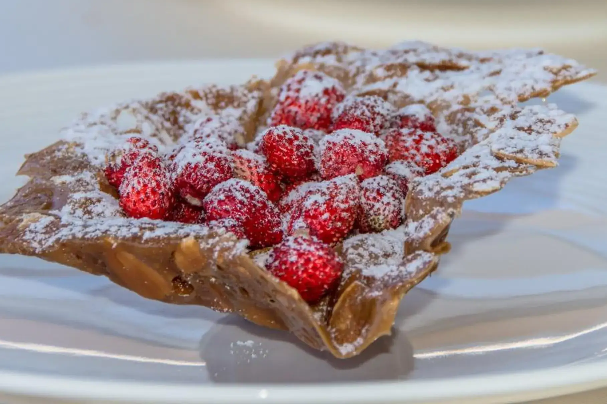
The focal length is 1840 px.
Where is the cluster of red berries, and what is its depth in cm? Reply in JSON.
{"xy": [291, 175], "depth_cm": 35.5}
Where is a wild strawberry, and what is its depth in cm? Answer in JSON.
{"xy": [305, 266], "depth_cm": 31.5}
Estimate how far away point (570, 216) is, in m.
0.379
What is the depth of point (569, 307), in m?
0.341
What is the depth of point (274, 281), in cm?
30.9
